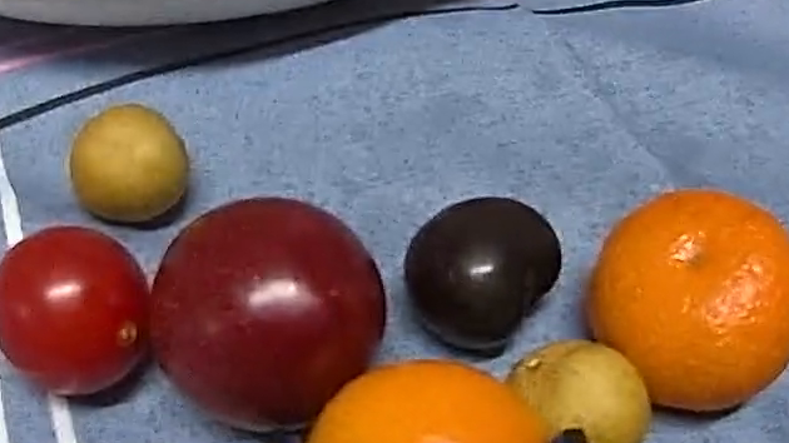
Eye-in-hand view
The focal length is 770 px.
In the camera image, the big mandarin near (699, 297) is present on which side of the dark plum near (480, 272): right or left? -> right
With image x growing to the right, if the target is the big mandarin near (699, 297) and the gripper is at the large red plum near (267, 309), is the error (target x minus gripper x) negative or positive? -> positive
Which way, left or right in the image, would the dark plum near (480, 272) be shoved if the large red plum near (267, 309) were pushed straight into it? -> right
